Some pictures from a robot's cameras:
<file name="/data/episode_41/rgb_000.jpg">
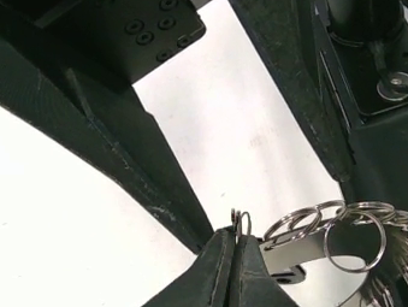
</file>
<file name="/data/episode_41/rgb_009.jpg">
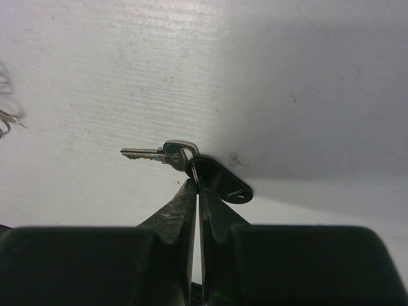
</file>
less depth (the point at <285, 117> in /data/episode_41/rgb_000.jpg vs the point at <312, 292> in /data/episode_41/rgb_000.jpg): the point at <312, 292> in /data/episode_41/rgb_000.jpg
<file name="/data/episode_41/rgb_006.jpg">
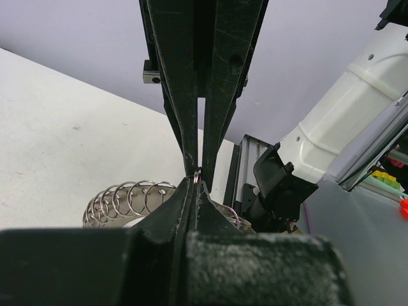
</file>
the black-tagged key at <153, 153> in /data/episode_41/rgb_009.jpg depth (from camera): 15.3cm
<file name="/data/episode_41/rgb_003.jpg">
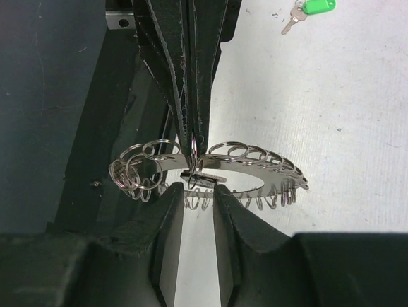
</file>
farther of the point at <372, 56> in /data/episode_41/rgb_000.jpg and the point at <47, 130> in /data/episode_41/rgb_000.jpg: the point at <372, 56> in /data/episode_41/rgb_000.jpg
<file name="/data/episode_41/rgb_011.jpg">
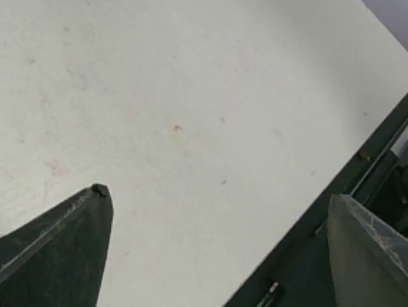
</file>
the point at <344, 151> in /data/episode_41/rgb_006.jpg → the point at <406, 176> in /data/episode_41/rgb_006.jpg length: 74.9cm
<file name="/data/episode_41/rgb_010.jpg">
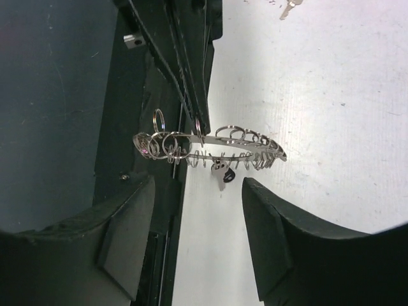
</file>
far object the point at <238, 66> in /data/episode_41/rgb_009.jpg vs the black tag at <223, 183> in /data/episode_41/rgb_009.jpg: the black tag at <223, 183> in /data/episode_41/rgb_009.jpg
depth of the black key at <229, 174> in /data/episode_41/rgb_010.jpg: 37.9cm
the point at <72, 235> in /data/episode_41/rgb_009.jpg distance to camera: 3.2cm
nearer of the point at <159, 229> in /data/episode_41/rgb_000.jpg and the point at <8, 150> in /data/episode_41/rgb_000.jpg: the point at <159, 229> in /data/episode_41/rgb_000.jpg
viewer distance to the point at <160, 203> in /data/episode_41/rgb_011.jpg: 35.3cm
